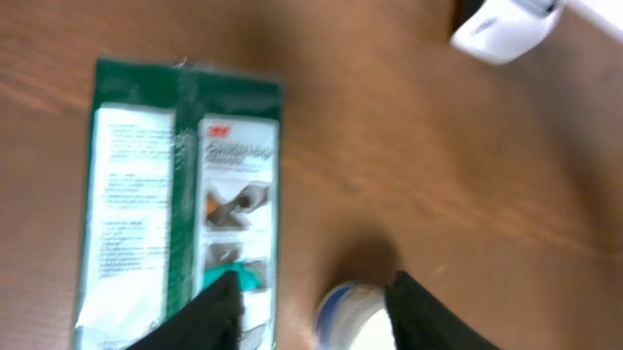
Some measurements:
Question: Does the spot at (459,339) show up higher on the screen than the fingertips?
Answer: no

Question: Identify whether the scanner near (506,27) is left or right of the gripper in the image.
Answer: right

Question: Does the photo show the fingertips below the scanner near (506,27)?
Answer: yes

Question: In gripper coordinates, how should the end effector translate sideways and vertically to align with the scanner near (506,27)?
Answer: right by 19.9 centimeters, then up by 6.7 centimeters

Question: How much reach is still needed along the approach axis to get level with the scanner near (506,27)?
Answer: roughly 28.8 centimeters

